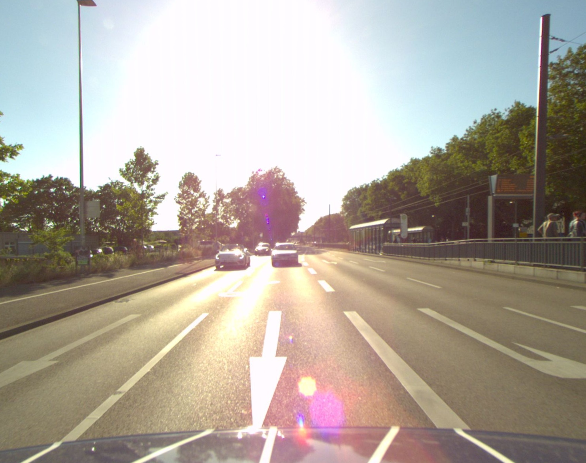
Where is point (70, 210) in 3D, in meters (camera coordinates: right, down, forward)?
(-49.39, -4.51, 77.09)

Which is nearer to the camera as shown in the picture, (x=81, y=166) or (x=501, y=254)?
(x=501, y=254)

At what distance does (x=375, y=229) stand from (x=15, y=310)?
30.4 m

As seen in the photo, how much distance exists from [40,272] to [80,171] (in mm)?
5105

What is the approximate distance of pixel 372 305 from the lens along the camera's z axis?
900 cm

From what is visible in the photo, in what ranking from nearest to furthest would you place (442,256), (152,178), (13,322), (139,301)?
1. (13,322)
2. (139,301)
3. (442,256)
4. (152,178)

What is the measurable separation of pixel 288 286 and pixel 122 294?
5.43 m

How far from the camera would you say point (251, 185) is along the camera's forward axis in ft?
259

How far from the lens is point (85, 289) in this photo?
1156 centimetres

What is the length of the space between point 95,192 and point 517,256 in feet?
274

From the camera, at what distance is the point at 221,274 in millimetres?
17749

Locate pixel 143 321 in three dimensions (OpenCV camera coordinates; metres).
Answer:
(-3.24, 1.95, 7.47)

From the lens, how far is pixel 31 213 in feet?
234

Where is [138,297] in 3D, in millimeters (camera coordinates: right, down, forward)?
(-4842, 2069, 10869)

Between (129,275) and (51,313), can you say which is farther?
(129,275)

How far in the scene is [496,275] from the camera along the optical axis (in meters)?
14.1

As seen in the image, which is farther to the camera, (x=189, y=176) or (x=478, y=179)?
(x=478, y=179)

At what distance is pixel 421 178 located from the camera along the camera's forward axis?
205 feet

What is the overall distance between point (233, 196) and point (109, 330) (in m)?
73.1

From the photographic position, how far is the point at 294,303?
9316 millimetres

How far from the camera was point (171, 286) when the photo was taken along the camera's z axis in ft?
44.5

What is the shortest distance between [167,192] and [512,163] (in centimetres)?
4016

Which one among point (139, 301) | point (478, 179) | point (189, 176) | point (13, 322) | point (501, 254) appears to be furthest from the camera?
point (478, 179)
